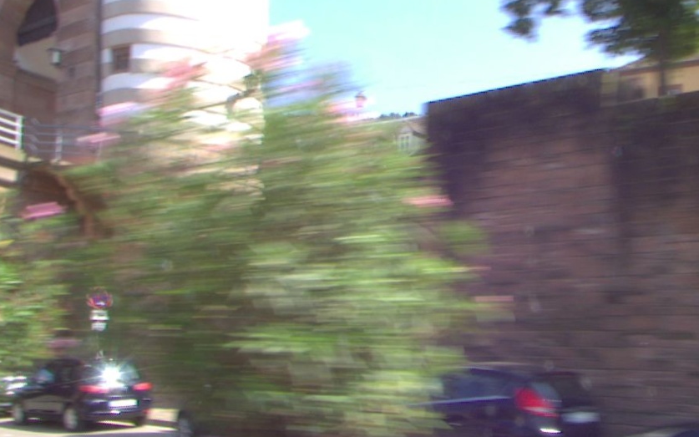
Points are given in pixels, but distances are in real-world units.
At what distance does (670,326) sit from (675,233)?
4.17ft

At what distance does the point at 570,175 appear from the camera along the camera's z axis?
12529 mm

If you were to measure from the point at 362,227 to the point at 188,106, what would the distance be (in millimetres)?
1012

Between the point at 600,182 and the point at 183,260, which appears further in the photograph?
the point at 600,182

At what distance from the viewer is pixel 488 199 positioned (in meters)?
13.5

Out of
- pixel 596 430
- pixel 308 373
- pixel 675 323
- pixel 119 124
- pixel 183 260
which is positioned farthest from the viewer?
pixel 675 323

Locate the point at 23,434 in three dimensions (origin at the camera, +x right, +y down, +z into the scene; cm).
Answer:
(-657, 425, 1737)

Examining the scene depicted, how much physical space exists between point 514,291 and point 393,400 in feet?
29.5

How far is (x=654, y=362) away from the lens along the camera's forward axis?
36.4 feet

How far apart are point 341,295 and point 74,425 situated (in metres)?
14.7

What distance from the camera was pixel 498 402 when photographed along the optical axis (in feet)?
31.4

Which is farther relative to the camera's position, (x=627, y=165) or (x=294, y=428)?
(x=627, y=165)

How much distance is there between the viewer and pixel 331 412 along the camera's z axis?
4219 mm

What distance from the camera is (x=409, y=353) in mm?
4719

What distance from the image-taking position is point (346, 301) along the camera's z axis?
3.97 meters

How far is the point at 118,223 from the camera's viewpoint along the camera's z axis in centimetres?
425

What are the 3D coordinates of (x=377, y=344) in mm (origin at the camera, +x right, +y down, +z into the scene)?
(152, 641, 4341)

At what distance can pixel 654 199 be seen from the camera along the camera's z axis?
11482 millimetres

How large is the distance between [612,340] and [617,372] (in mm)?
467

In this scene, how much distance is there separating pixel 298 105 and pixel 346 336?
110cm

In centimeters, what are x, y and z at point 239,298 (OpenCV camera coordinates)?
(-55, 40, 427)

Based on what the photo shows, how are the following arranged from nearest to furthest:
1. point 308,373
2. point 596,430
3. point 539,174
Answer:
point 308,373, point 596,430, point 539,174

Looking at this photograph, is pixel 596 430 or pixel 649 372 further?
pixel 649 372
